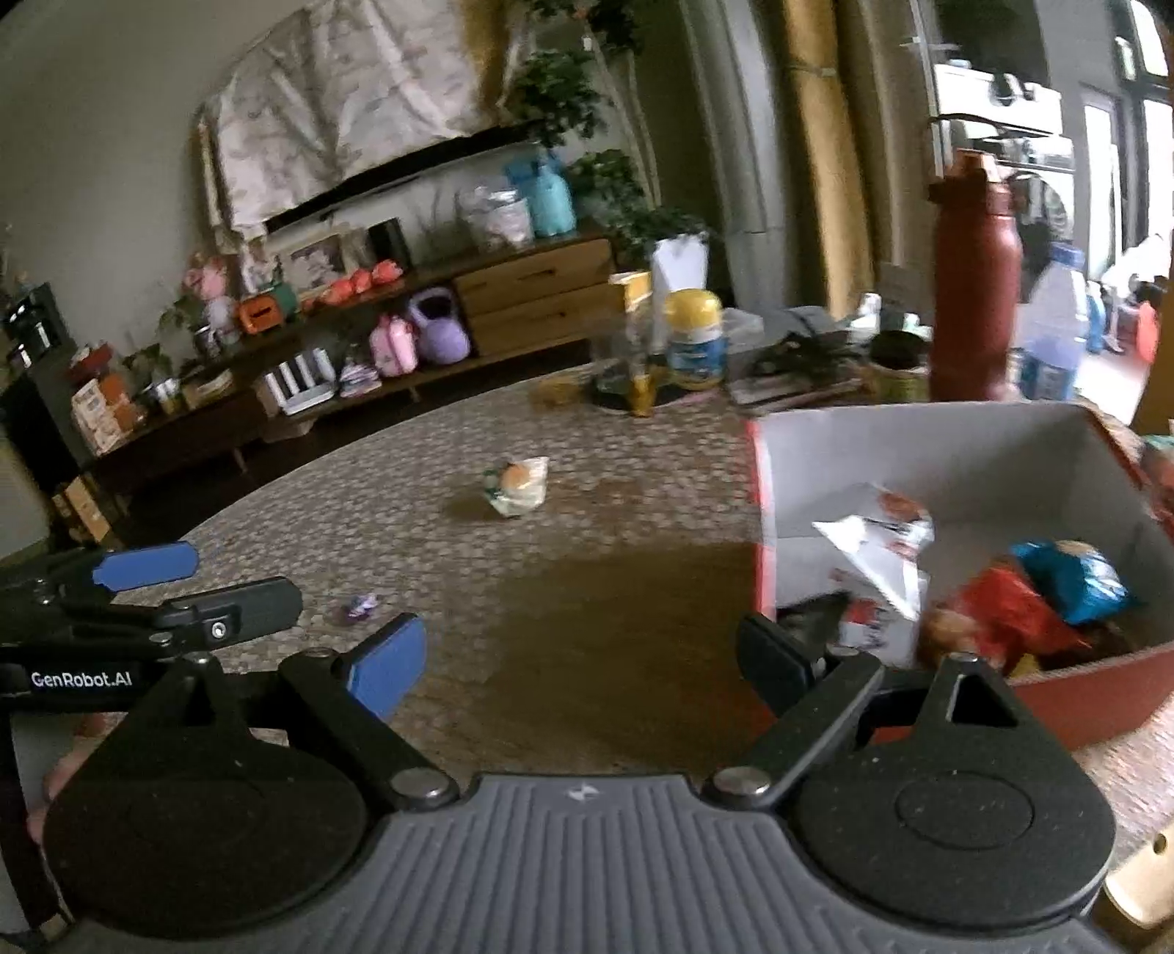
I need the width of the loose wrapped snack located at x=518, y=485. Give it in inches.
It measures about 2.4 inches.
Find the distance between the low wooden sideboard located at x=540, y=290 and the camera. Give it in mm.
Its depth is about 1646 millimetres.
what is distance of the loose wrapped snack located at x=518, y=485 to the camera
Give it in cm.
50.1 centimetres.
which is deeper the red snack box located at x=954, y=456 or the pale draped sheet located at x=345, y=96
The farther one is the pale draped sheet.
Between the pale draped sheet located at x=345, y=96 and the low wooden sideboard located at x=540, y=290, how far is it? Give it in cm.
Best guess: 98.2 centimetres.
